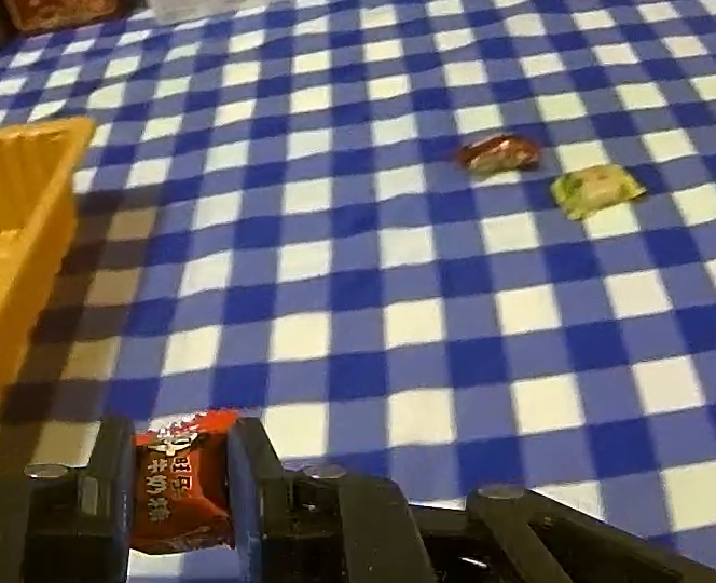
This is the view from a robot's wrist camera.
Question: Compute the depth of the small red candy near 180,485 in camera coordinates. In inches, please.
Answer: The depth is 4.9 inches.

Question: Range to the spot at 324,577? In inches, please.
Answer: Close to 3.7 inches.

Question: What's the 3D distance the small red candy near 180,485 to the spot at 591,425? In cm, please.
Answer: Approximately 24.1 centimeters.

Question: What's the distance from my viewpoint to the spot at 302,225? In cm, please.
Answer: Roughly 45.2 centimeters from the viewpoint.

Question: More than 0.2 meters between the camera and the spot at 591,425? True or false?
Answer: True

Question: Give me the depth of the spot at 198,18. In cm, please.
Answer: It's roughly 68.9 centimeters from the lens.

